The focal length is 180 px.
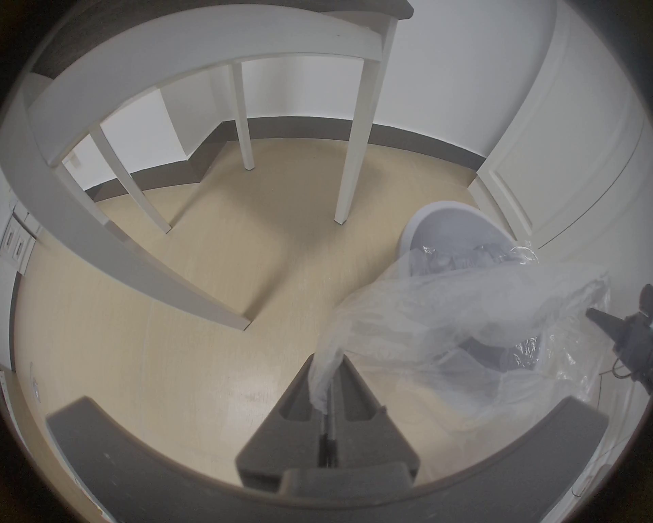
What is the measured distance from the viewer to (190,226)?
40.9cm

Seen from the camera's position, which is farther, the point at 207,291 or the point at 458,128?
the point at 458,128

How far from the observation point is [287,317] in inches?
13.14

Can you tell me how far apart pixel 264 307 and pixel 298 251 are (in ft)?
0.478

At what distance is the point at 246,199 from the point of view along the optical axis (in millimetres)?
464

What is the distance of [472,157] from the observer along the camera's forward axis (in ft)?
2.154

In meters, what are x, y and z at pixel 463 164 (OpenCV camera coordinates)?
(0.725, -0.515, 0.705)

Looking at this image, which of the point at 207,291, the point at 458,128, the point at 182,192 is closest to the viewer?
the point at 207,291

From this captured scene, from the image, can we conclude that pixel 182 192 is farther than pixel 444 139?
No

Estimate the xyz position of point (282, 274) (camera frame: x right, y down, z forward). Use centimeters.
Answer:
(-9.5, 2.6, 37.3)

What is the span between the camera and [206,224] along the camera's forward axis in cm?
41.6

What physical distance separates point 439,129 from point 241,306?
982mm

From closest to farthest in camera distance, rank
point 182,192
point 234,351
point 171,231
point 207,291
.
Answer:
point 234,351, point 207,291, point 171,231, point 182,192

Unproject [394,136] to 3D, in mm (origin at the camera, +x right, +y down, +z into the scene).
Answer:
(297, -542, 632)

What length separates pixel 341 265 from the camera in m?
0.395

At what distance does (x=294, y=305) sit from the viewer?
0.345 m

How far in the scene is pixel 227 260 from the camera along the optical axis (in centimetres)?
37.6

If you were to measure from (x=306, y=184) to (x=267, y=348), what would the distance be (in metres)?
0.452

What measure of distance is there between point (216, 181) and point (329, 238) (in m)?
0.429

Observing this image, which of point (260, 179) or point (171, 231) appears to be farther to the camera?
point (260, 179)

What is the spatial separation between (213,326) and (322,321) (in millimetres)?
223

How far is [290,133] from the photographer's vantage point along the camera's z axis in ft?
2.041

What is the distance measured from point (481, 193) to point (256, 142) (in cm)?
94.9
